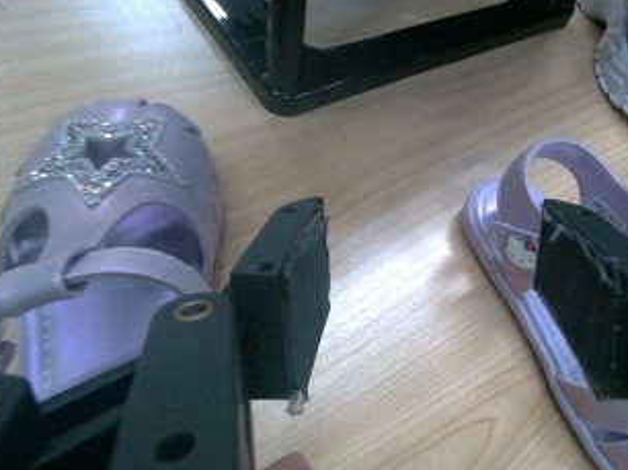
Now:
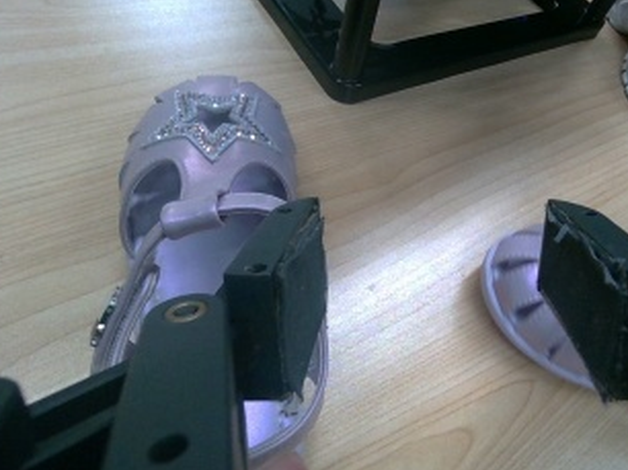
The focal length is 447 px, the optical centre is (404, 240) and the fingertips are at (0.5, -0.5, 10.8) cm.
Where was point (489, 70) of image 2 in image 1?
[447, 69]
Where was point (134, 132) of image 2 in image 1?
[20, 169]
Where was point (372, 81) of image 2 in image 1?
[313, 90]
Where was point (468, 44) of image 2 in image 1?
[423, 42]
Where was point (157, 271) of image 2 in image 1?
[5, 350]
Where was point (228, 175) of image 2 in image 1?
[107, 224]
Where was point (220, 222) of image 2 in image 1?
[69, 292]
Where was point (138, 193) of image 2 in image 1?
[16, 244]
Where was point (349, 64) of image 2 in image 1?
[283, 73]
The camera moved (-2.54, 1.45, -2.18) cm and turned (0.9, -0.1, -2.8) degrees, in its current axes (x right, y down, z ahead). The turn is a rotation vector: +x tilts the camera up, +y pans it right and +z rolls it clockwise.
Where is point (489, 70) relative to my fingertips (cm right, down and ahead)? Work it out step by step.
In image 1: (447, 69)
Lens distortion: small
Corrected for the turn = (447, 69) rotated by (-0.9, 0.1, 2.8) degrees = (456, 79)
Parallax in x = 456 − 489 = -33 px
Pixels from centre = 456 − 404 = 52 px
Depth = (focal length × move right − pixels from centre × move ahead) ÷ parallax = (447 × (-2.54) − 52 × (-2.18)) ÷ (-33) = (-1135.38 − (-113.36)) ÷ (-33) = -1022.02 ÷ (-33) = 31.0 cm
Right of the camera = (x − centre x) × depth ÷ focal length = (489 − 404) × 31.0 ÷ 447 = 5.9 cm
Down from the camera = (y − centre y) × depth ÷ focal length = (70 − 240) × 31.0 ÷ 447 = -11.8 cm
Offset = (right, down, depth) − fingertips = (5.9, -11.8, 31.0) − (0.5, -0.5, 10.8) = (5.4, -11.3, 20.2) cm
Would the fingertips close on that exact spot? no
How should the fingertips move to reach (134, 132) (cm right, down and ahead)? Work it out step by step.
In image 1: (20, 169)
Lens distortion: small
Corrected for the turn = (20, 169) rotated by (-0.9, 0.1, 2.8) degrees = (26, 158)
Parallax in x = 26 − 134 = -108 px
Pixels from centre = 26 − 404 = -378 px
Depth = (focal length × move right − pixels from centre × move ahead) ÷ parallax = (447 × (-2.54) − (-378) × (-2.18)) ÷ (-108) = (-1135.38 − 824.04) ÷ (-108) = -1959.42 ÷ (-108) = 18.1 cm
Right of the camera = (x − centre x) × depth ÷ focal length = (134 − 404) × 18.1 ÷ 447 = -10.9 cm
Down from the camera = (y − centre y) × depth ÷ focal length = (132 − 240) × 18.1 ÷ 447 = -4.4 cm
Offset = (right, down, depth) − fingertips = (-10.9, -4.4, 18.1) − (0.5, -0.5, 10.8) = (-11.4, -3.9, 7.3) cm
Would the fingertips close on that exact spot? no
